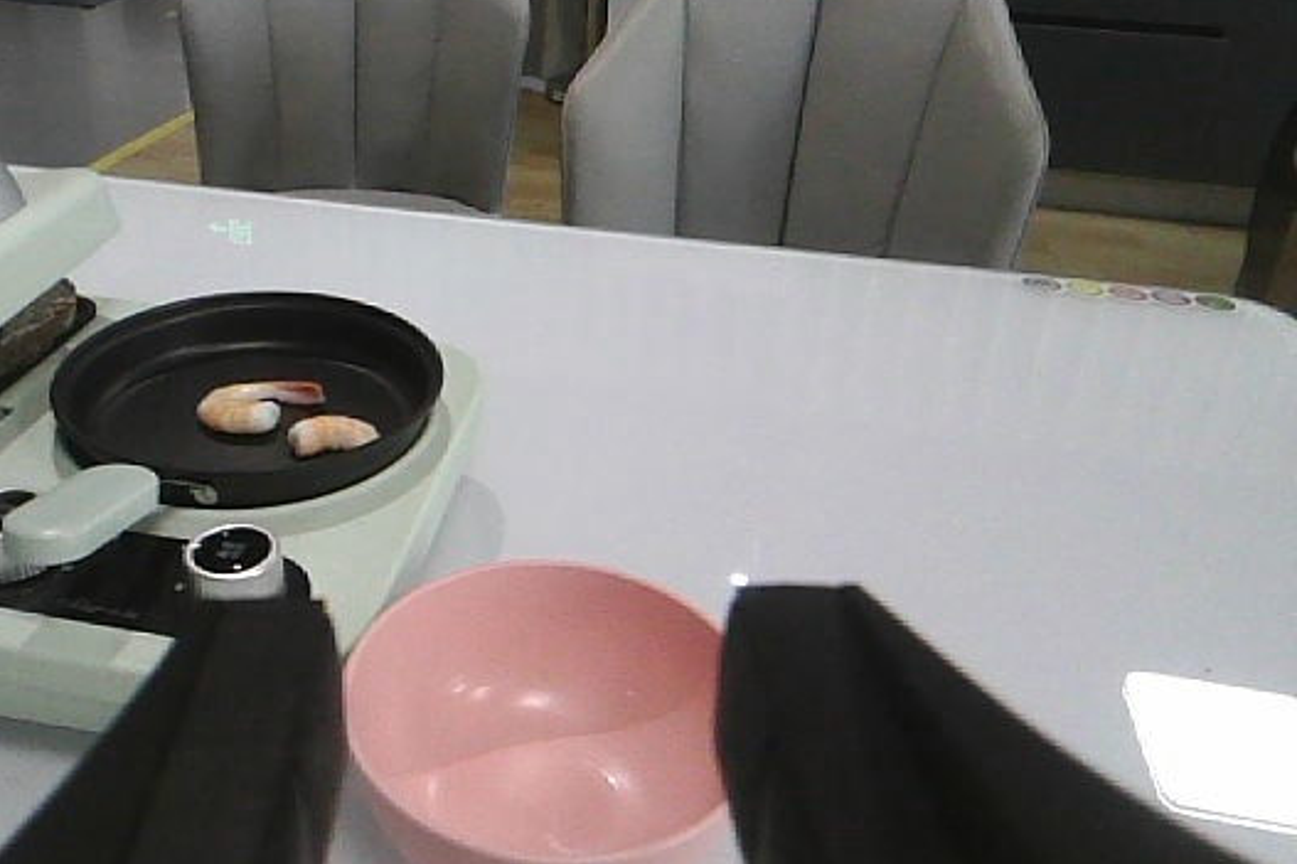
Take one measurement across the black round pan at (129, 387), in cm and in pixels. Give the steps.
Physical span ≈ 15.7 cm
Edge pixels: (52, 400), (434, 400)
Apparent span = 434 - 52 = 382 px
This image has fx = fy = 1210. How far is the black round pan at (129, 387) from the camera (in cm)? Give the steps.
Depth = focal length × physical span / apparent span = 1210 × 15.7 / 382 = 49.7 cm
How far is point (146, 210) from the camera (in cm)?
91.3
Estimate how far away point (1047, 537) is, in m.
0.577
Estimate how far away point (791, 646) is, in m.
0.098
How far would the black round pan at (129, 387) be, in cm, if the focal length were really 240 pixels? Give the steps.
Depth = focal length × physical span / apparent span = 240 × 15.7 / 382 = 9.9 cm
